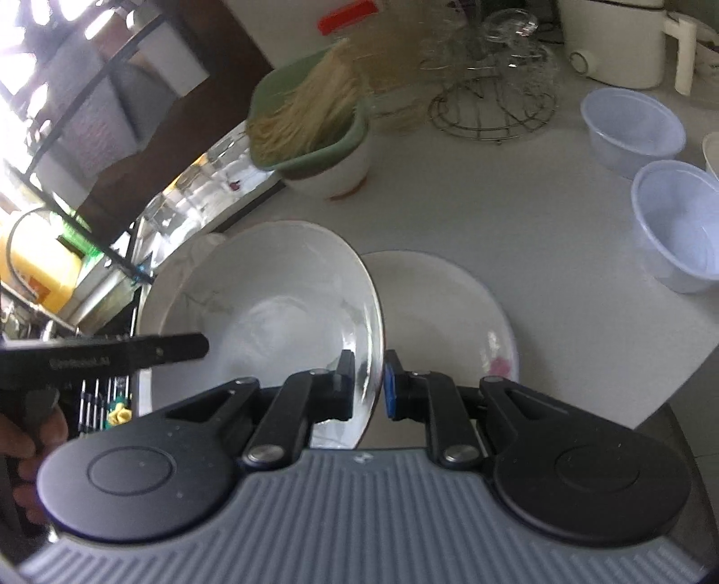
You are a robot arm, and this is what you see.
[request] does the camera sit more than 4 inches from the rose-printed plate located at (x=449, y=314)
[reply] yes
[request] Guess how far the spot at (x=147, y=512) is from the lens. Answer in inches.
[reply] 1.3 inches
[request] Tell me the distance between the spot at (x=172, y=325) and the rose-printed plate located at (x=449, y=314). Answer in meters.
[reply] 0.194 meters
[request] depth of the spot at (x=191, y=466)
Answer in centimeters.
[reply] 4.7 centimeters
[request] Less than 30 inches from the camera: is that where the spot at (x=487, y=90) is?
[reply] yes
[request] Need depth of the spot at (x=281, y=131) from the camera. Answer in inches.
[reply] 12.2 inches
